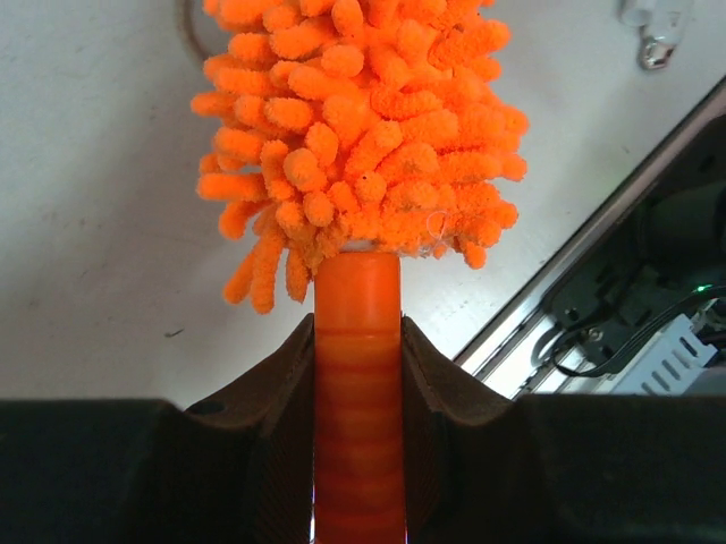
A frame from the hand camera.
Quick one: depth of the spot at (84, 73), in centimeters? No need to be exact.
27 centimeters
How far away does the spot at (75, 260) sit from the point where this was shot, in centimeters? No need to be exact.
26 centimeters
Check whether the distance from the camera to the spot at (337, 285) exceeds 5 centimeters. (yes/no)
yes
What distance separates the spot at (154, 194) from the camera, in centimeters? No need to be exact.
27 centimeters
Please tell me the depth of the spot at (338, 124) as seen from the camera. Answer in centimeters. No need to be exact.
11 centimeters
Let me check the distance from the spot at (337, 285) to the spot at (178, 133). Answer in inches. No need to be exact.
8 inches
